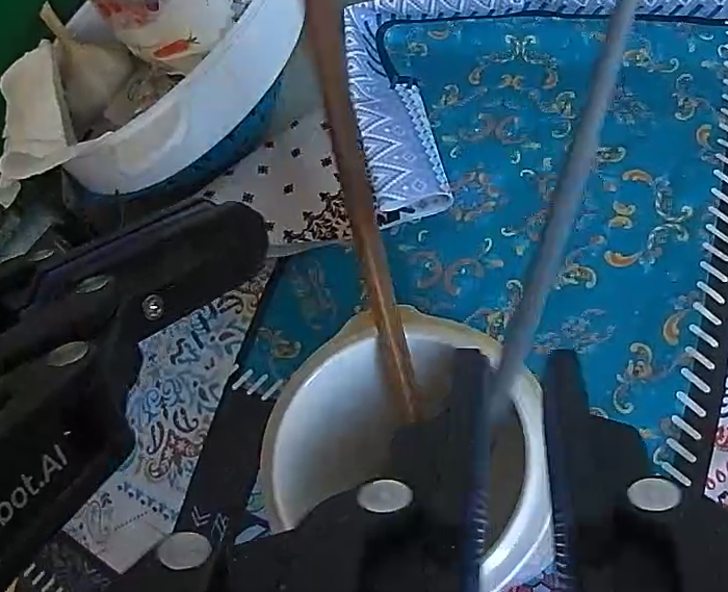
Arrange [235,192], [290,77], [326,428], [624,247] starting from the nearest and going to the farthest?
[326,428] → [624,247] → [235,192] → [290,77]

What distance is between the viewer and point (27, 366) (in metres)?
0.089

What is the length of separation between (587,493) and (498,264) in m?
0.224

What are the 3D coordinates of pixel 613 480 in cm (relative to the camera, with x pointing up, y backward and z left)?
(-2.6, -8.0, -3.3)

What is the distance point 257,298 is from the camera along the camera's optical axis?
0.347m

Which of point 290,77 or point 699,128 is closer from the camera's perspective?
point 699,128

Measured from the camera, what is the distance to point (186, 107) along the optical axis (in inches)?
11.42

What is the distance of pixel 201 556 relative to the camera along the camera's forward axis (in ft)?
0.242

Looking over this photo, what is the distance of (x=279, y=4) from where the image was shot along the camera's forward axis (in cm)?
31.2

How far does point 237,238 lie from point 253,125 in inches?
9.75

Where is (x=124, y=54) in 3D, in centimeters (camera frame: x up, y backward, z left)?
(14.6, -37.2, 16.0)

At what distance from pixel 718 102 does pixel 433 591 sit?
30.0 cm

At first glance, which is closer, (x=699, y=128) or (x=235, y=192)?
(x=699, y=128)

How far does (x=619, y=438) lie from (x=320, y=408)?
13.1 centimetres

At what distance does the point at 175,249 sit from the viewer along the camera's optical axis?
0.132 m

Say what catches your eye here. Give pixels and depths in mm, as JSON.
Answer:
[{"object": "cup", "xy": [316, 432], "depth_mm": 209}]

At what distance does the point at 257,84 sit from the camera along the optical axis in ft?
1.043

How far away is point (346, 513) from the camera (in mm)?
81
